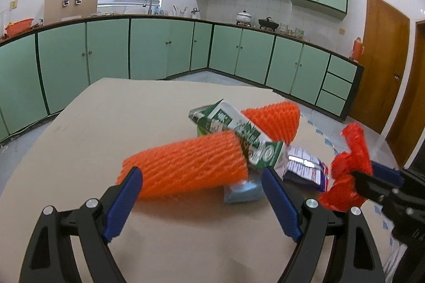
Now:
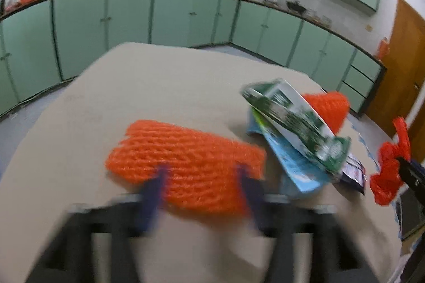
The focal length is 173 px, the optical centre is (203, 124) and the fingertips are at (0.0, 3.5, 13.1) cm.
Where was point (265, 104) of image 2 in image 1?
[207, 123]
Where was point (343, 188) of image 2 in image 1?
[302, 189]
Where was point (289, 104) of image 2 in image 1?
[229, 120]
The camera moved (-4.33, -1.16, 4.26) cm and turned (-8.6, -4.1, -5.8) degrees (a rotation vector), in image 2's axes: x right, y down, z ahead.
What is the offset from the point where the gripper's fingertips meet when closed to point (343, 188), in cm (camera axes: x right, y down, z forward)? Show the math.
Same point in image 1: (302, 189)
Lens distortion: too large to triangulate
Depth ≈ 15.6 cm
Right of the camera ≈ 18.2 cm
Down from the camera ≈ 8.3 cm
From the fingertips = (right, down, depth) - fingertips = (18.2, 8.3, 15.6) - (0.0, 3.5, 13.1) = (18.2, 4.8, 2.5) cm
Between the fingers? no
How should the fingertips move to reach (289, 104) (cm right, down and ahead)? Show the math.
Same point in image 1: (229, 120)
Lens distortion: too large to triangulate
Depth ≈ 16.5 cm
Right of the camera ≈ 9.1 cm
Down from the camera ≈ -2.1 cm
From the fingertips = (right, down, depth) - fingertips = (9.1, -2.1, 16.5) - (0.0, 3.5, 13.1) = (9.1, -5.6, 3.4) cm
Between the fingers? no
